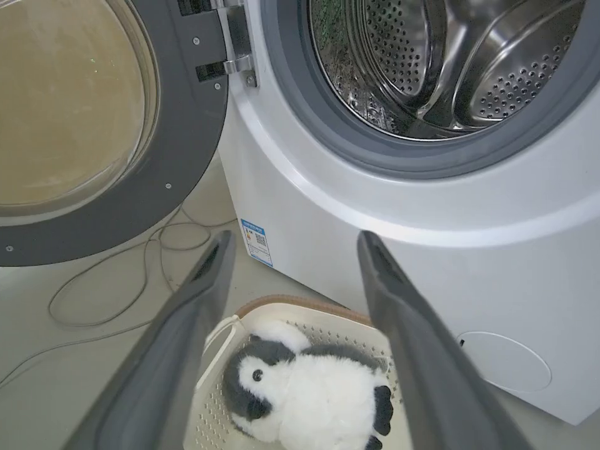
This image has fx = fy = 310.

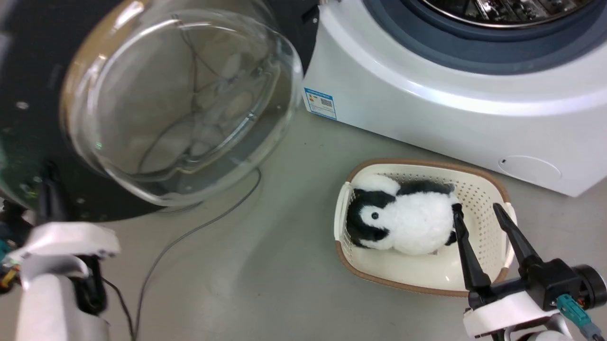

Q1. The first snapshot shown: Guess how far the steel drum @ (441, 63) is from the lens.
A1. 604 mm.

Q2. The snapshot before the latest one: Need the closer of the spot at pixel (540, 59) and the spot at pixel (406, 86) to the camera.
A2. The spot at pixel (540, 59).

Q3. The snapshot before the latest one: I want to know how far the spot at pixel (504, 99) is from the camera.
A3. 573 mm.

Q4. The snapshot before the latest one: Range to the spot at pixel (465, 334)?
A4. 420 mm.

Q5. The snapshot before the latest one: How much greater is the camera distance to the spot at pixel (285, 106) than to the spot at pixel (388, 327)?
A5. 338 mm.

